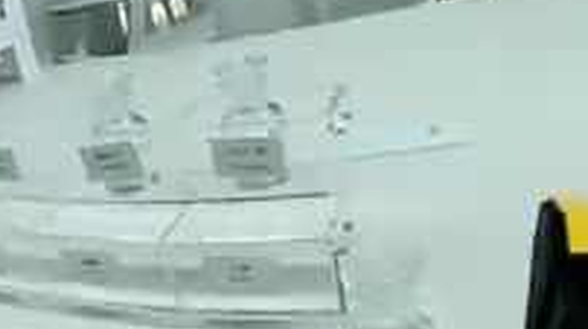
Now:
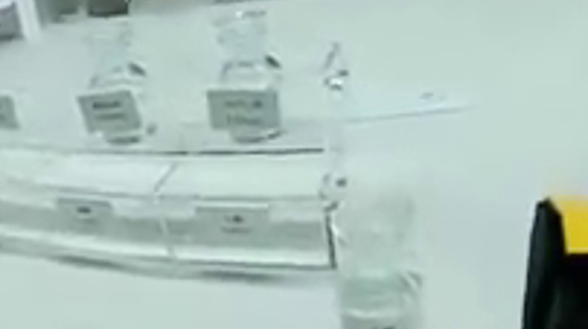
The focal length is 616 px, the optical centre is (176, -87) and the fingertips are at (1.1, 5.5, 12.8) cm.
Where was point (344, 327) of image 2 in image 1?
out of view
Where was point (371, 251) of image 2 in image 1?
[382, 301]
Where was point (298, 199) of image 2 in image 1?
[305, 243]
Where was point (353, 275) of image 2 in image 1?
[364, 323]
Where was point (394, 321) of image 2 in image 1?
out of view
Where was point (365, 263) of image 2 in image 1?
[376, 312]
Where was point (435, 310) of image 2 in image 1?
out of view
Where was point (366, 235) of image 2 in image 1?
[377, 285]
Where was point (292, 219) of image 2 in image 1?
[300, 264]
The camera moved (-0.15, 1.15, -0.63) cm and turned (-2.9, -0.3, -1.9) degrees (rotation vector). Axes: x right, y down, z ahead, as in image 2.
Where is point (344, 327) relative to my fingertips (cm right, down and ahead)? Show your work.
In image 1: out of view, so can't triangulate
Estimated depth ~ 24.0 cm
Right of the camera ~ 8.1 cm
Down from the camera ~ 20.0 cm
From the fingertips = (right, down, depth) - fingertips = (8.1, 20.0, 24.0) - (1.1, 5.5, 12.8) = (7.0, 14.5, 11.2) cm
Would the fingertips close on that exact spot? no
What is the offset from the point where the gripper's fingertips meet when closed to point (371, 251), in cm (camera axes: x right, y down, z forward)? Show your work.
In image 1: (382, 301)
Lens distortion: too large to triangulate
Estimated depth ~ 23.5 cm
Right of the camera ~ 8.7 cm
Down from the camera ~ 15.1 cm
From the fingertips = (right, down, depth) - fingertips = (8.7, 15.1, 23.5) - (1.1, 5.5, 12.8) = (7.6, 9.6, 10.7) cm
Would the fingertips close on that exact spot? no
